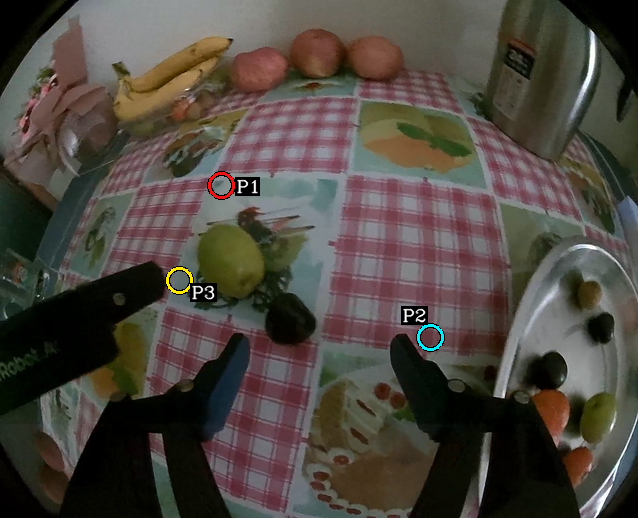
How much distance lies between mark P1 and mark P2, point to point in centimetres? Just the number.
20.0

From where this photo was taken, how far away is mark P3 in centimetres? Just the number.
16.8

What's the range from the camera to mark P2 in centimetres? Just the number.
12.7

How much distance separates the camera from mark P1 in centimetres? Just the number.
19.4

